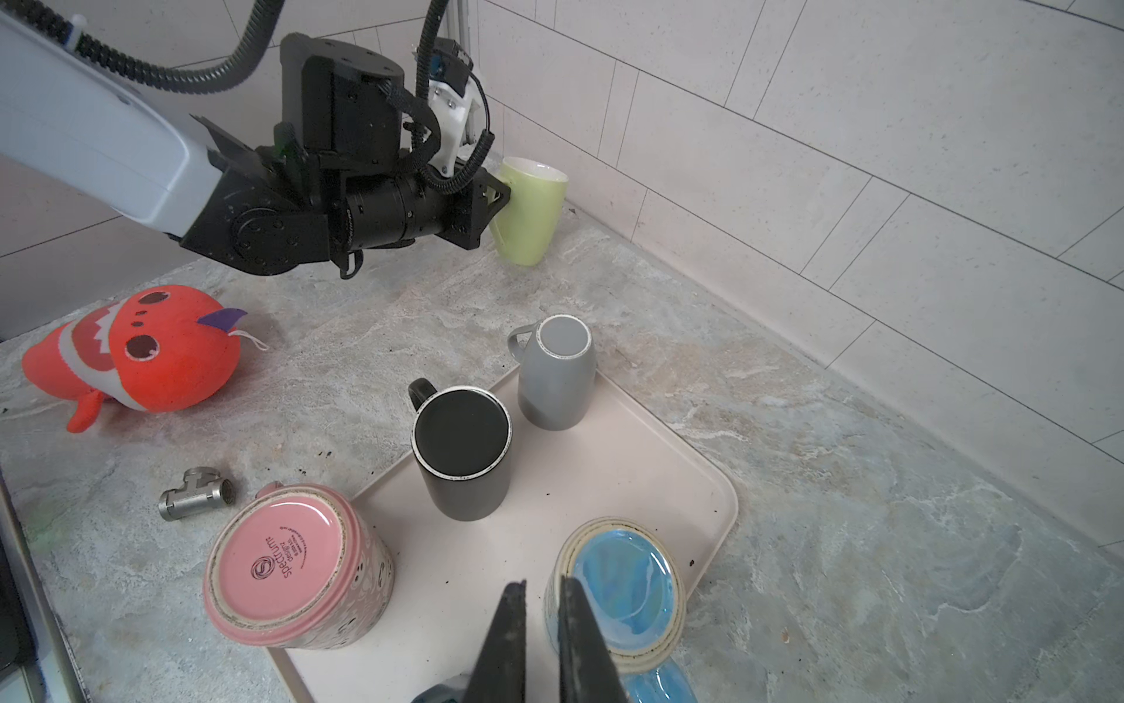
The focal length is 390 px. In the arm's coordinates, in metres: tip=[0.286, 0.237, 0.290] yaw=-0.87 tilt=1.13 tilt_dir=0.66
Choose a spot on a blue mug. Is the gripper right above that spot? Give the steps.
Blue mug: at (627, 584)
Spot straight below the gripper: (509, 679)
Error right in the image ≈ 0.069 m
Error up in the image ≈ 0.039 m
Image right, in the arm's axes = (cos(yaw), sin(yaw)) = (cos(-0.87), sin(-0.87)) = (0.645, -0.764)
Image up, in the arm's axes = (-sin(yaw), cos(yaw)) = (0.764, 0.645)
Move = error right × image right + error up × image up = 0.069 × (0.645, -0.764) + 0.039 × (0.764, 0.645) = (0.074, -0.028) m
Target = tip + move = (0.286, 0.237) + (0.074, -0.028) = (0.360, 0.209) m
Distance to move = √(0.074² + (-0.028)²) = 0.079 m
Lined up (within 0.02 m)? 0.079 ≥ 0.02, so no
